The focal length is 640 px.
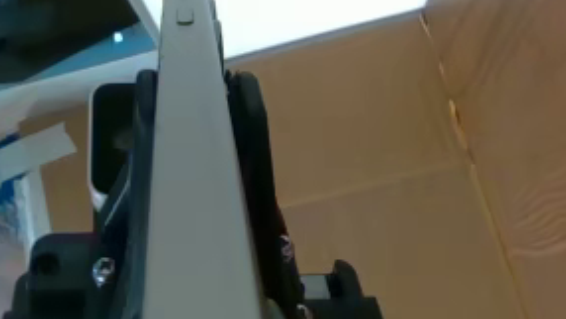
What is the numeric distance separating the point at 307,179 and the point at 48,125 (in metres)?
0.38

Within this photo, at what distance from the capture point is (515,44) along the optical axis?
64.1 centimetres

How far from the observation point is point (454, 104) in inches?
34.90

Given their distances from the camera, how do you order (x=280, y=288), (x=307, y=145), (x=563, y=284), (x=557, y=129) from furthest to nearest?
(x=307, y=145)
(x=563, y=284)
(x=557, y=129)
(x=280, y=288)

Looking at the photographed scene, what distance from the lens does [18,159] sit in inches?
34.66

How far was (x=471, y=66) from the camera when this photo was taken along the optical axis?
30.52 inches

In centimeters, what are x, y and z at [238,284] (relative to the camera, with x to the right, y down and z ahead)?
(-0.5, 1.4, 7.5)

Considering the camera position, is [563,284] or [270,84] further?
[270,84]

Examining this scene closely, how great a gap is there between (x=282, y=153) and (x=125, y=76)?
24.9 cm

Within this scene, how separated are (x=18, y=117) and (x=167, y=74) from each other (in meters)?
0.86

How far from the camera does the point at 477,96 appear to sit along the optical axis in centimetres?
78.8

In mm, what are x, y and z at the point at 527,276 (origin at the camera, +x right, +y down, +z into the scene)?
(276, 133, 793)

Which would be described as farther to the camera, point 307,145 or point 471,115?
point 307,145

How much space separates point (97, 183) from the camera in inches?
7.80

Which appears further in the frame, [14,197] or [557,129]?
[14,197]

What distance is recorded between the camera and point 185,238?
0.266 feet

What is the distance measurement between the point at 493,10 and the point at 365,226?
12.80 inches

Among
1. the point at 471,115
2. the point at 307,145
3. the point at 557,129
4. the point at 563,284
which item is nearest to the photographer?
the point at 557,129

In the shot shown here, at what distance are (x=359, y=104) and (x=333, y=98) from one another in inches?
1.40

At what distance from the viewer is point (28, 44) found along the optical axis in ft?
2.74

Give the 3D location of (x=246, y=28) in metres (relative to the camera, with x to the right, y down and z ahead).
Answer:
(-0.051, -0.174, 0.851)

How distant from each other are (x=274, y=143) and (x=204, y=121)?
2.587ft

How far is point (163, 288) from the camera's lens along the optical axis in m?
0.07
